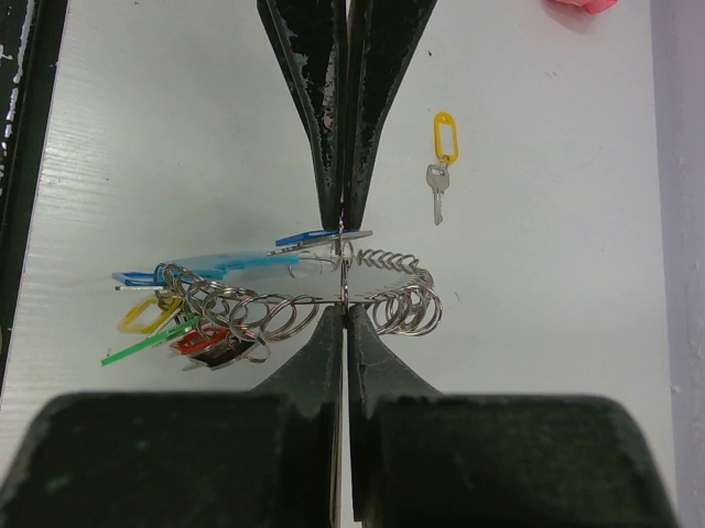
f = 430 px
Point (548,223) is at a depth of 0.453 metres.
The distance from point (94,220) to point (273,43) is 0.190 metres.
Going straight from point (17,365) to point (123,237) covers 0.082 metres.
